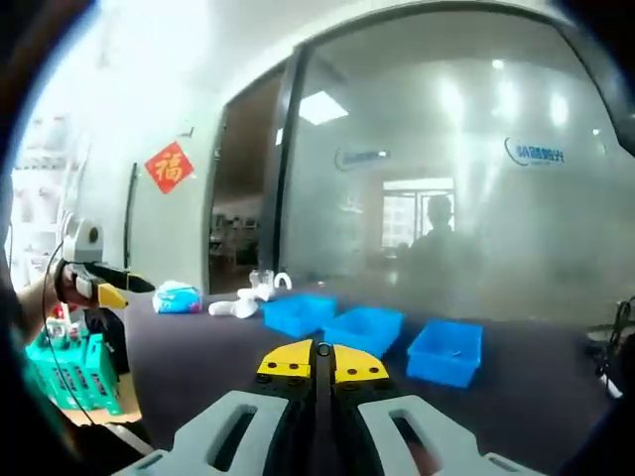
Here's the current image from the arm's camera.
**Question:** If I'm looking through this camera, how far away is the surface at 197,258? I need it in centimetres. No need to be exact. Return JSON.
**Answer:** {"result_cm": 148}

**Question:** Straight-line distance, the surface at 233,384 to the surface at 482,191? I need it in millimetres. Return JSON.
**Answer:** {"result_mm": 744}

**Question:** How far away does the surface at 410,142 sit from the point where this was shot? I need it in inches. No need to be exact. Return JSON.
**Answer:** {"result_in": 24}

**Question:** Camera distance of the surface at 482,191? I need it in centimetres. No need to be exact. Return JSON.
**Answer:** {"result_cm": 49}

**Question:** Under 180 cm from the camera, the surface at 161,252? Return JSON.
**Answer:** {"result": true}

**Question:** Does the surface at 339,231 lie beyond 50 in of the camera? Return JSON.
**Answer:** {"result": false}

